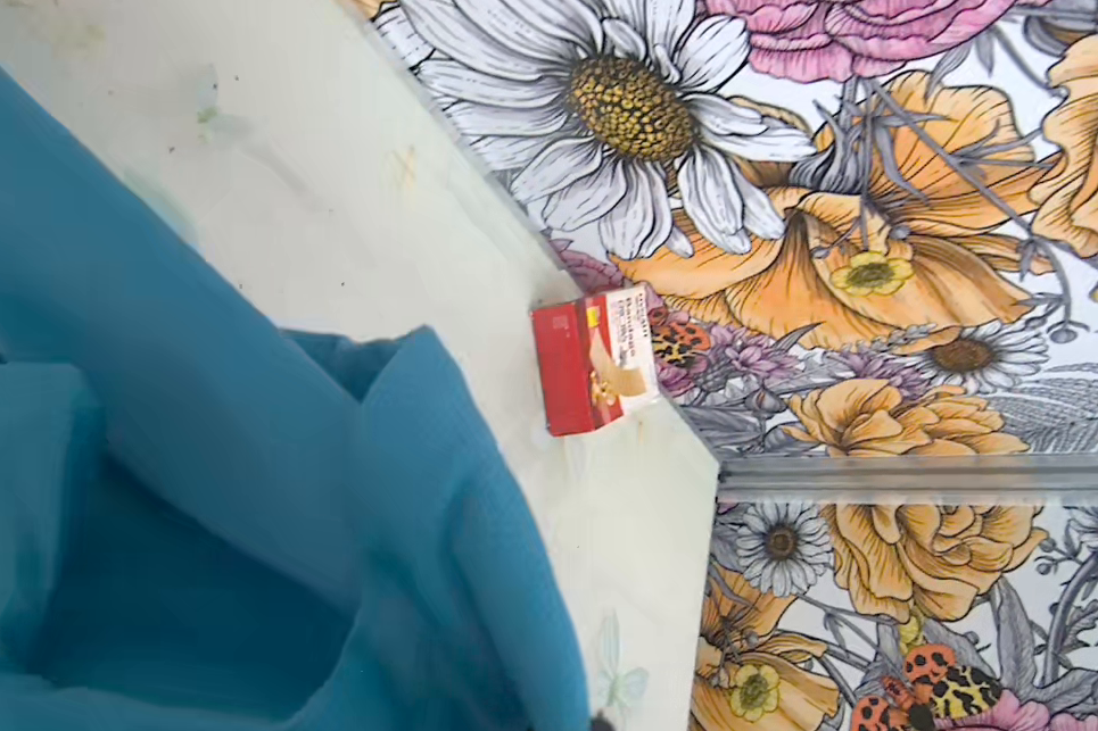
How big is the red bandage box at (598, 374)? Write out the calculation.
Actual size ≈ 10.3 cm
Edges: (586, 297), (607, 423)
Size in the image = sqrt((607 - 586)^2 + (423 - 297)^2) = 128 px
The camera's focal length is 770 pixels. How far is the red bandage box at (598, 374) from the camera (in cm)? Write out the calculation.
Distance from the camera = focal length * actual size / size in the image = 770 * 10.3 / 128 = 62.0 cm
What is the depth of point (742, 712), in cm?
88.5
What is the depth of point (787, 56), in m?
0.51
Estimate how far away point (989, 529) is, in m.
0.85
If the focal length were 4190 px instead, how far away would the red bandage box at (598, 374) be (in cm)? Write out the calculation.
Distance from the camera = focal length * actual size / size in the image = 4190 * 10.3 / 128 = 337.2 cm
